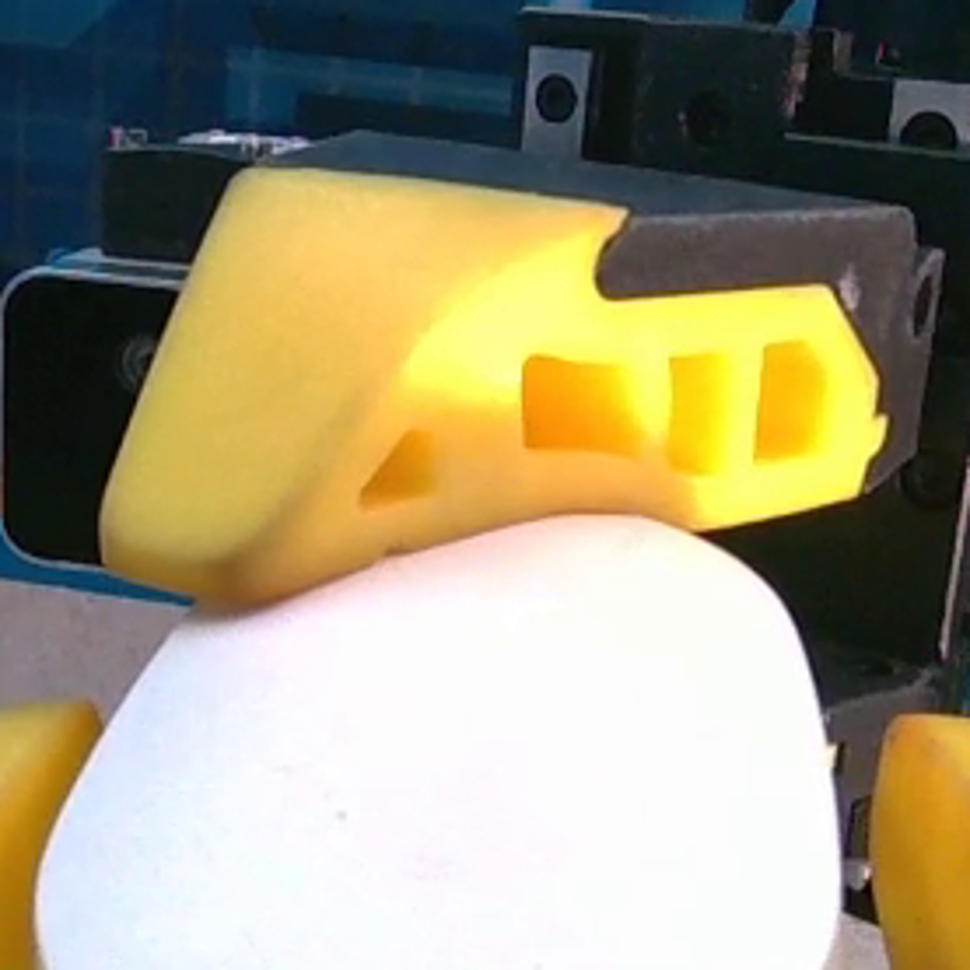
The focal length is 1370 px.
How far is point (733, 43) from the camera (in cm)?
14.5
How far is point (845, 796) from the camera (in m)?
0.127
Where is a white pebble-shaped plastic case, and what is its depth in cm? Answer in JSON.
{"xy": [446, 842], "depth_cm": 6.6}
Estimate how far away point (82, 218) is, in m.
0.656
